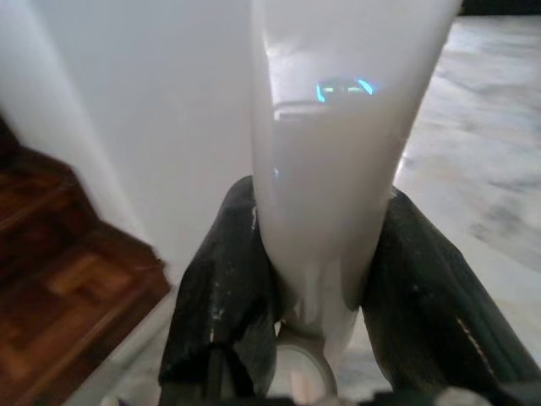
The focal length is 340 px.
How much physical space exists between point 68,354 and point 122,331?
0.384 ft

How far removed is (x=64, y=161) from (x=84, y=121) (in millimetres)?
228

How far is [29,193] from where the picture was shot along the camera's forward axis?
0.848m

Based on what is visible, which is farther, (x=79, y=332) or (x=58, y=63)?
(x=79, y=332)

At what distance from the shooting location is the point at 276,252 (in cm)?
6.0

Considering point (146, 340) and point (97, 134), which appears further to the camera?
point (146, 340)

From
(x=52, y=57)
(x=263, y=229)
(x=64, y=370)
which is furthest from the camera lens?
(x=64, y=370)

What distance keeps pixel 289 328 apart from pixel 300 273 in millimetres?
17

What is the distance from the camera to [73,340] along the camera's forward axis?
780 millimetres

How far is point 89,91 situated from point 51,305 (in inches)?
21.07

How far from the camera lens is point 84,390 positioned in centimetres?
78.9

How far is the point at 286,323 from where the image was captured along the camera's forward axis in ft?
0.229

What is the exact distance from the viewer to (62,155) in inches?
30.84

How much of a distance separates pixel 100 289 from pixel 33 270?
17.8 centimetres

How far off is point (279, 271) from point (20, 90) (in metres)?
0.895

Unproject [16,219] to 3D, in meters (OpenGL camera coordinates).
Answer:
(-0.590, -0.048, -0.793)

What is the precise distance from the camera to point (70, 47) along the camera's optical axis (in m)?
0.541

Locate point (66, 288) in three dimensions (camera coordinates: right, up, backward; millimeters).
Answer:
(-503, -221, -841)

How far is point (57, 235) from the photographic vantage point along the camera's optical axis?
86.4 cm

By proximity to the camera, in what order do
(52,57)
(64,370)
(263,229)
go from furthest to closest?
(64,370)
(52,57)
(263,229)

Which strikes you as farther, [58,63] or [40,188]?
[40,188]

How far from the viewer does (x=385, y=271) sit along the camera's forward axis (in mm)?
61

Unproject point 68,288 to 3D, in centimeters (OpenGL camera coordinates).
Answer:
(-49.9, -22.1, -84.0)
